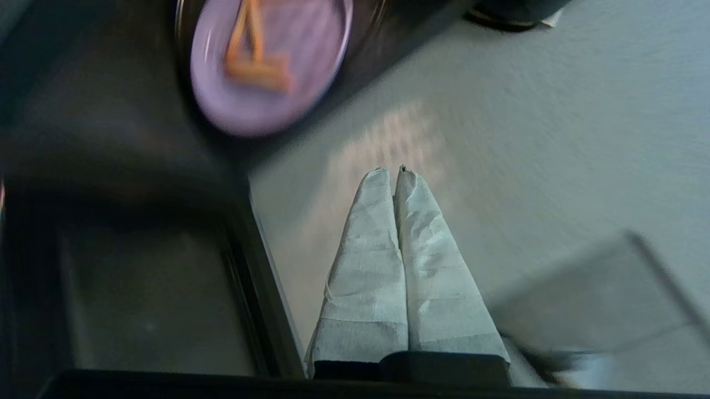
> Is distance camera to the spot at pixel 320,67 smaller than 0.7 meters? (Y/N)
Y
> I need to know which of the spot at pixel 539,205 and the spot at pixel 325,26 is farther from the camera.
The spot at pixel 325,26
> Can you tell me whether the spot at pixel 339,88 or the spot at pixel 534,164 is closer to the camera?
The spot at pixel 534,164
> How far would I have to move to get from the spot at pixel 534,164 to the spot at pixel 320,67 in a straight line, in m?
Around 0.234 meters
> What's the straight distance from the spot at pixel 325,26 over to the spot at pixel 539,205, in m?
Around 0.279 meters
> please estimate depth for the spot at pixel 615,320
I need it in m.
Around 0.298 meters
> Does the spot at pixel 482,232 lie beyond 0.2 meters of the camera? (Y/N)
Y
